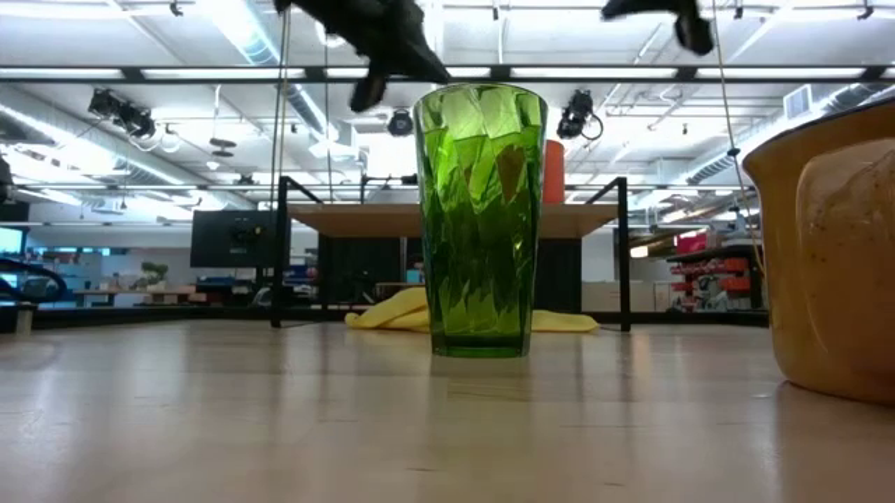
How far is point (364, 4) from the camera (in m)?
0.489
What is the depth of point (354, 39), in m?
0.504
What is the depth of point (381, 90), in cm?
58.1
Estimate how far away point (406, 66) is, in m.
0.500
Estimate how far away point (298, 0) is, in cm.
50.8
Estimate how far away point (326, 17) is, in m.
0.503
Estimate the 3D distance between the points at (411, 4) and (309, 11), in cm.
12.0
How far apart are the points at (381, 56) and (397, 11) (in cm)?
4.9
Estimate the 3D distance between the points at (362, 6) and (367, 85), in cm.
8.9
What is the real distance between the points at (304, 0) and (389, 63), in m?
0.118
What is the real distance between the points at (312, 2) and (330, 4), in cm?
2.4
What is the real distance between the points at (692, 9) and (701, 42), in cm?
3.6
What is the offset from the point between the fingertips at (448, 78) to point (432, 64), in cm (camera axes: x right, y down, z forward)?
-1.7, -1.0, -1.4
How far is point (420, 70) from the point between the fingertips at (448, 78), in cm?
3.2
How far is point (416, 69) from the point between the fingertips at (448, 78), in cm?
3.7
